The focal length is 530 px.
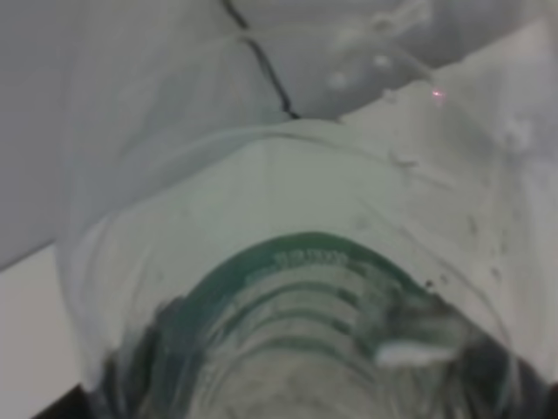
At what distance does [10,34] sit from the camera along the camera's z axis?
338 millimetres

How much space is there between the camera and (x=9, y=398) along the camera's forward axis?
282mm

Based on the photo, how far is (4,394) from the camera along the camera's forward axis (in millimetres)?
285

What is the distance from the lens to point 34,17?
0.34 metres

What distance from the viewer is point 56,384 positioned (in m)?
0.28

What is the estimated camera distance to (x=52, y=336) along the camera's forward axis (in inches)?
11.80

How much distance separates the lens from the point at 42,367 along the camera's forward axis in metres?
0.29

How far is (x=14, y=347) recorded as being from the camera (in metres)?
0.30
